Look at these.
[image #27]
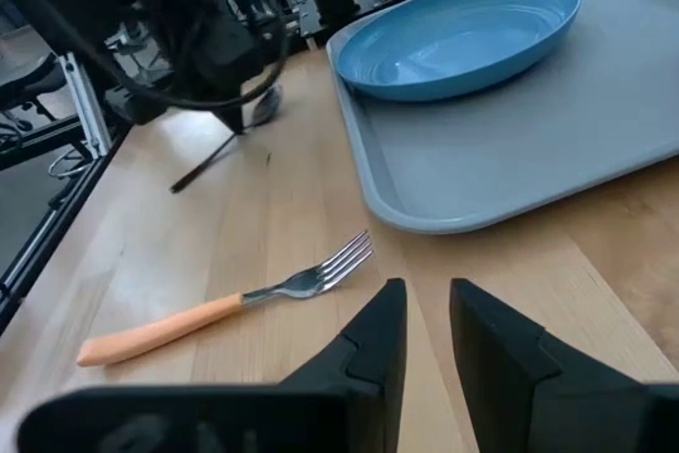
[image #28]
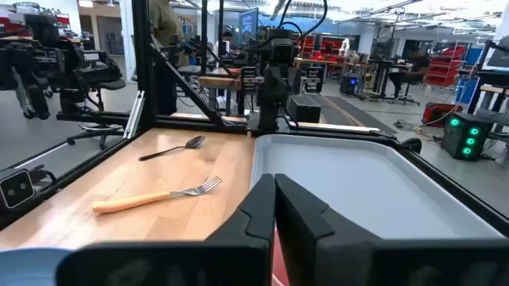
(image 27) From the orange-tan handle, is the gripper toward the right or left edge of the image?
right
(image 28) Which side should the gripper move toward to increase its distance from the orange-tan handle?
right
